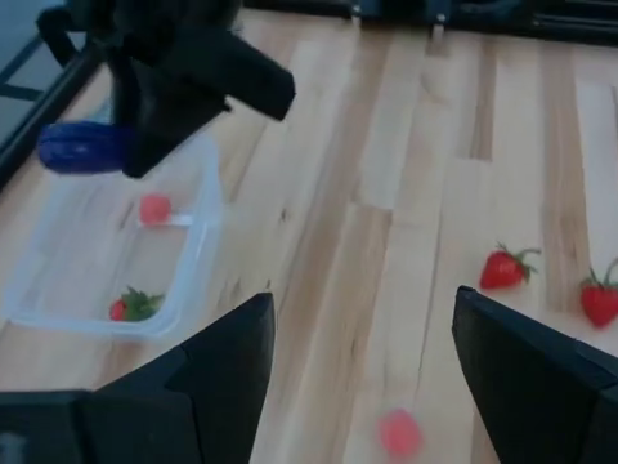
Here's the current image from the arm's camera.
Operator: In the left-right direction, how far is the red strawberry seen at [605, 295] from the fingers (millimeters)? Use signs: + is right.
Robot: 209
Operator: Along the viewing direction, how far away is the red strawberry seen at [605, 295] (millimeters)?
Robot: 321
